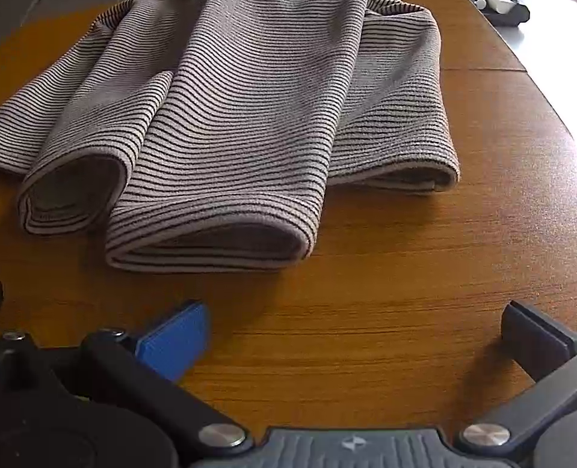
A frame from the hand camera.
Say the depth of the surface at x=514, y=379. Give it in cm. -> About 13.4 centimetres from the camera.
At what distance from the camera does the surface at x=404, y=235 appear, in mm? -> Maybe 185 millimetres.
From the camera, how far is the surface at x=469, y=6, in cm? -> Its depth is about 36.3 centimetres.
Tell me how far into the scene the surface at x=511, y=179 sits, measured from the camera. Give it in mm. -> Somewhere near 199 millimetres.
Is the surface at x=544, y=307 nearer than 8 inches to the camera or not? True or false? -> True
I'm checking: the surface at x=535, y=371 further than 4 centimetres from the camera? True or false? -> True
